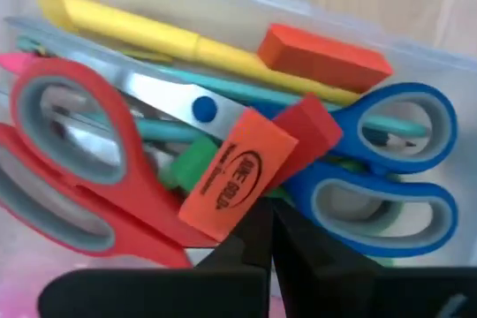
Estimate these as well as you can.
**Question:** Sliding the red scissor handle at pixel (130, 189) straight sideways out of the frame, which way is the shorter trip, right or left?
**Answer:** left

**Question:** A vertical partition drawn in the image halfway between the red scissor handle and the small red rectangular block at pixel (306, 122) splits the picture in two. Which part holds the red scissor handle: right or left?
**Answer:** left

**Question:** If the photo were a map with north at the top, would the small red rectangular block at pixel (306, 122) be south of the orange block at pixel (300, 53)?
**Answer:** yes

